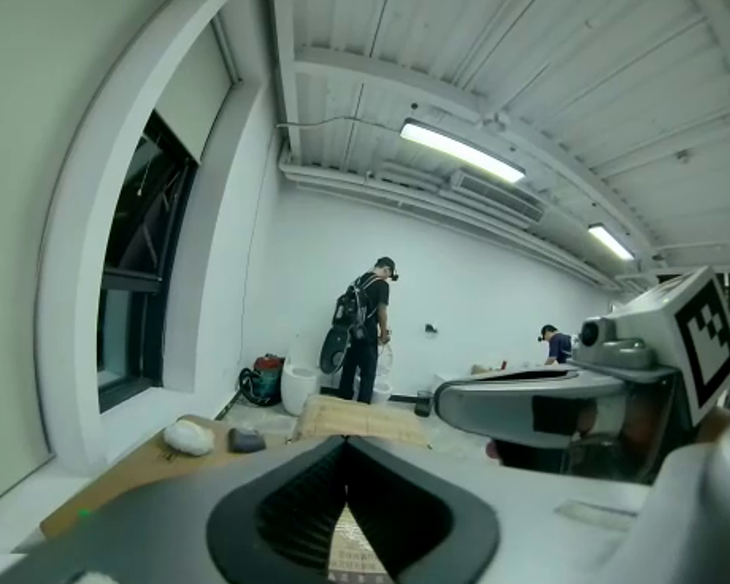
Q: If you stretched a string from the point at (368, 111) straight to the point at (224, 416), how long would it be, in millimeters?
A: ~3056 mm
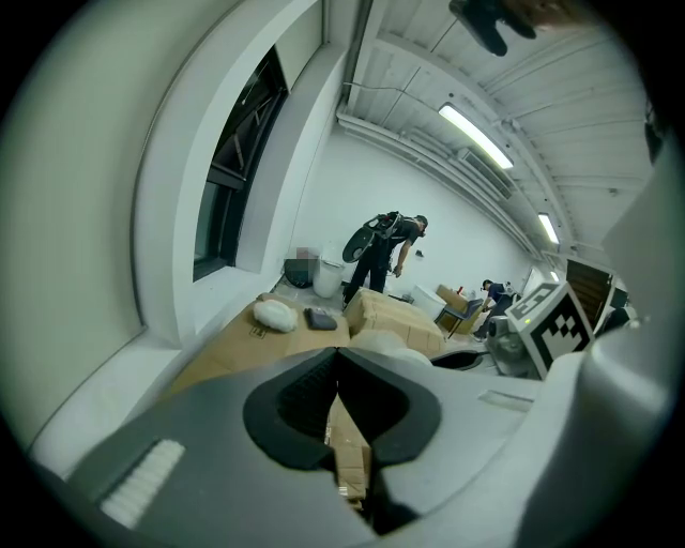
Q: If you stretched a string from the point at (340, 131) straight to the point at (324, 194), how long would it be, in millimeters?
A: ~1100 mm
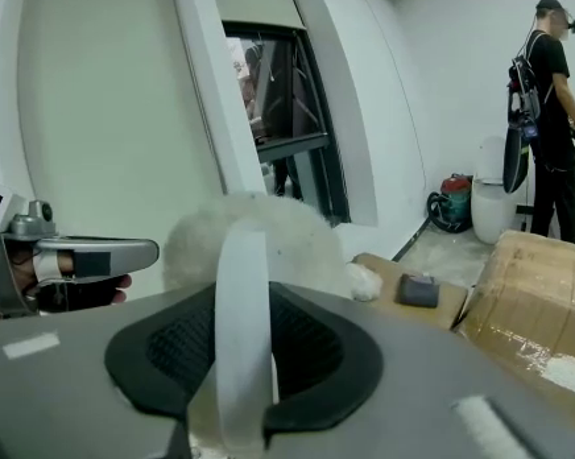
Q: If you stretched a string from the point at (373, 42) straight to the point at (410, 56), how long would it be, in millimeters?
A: ~782 mm
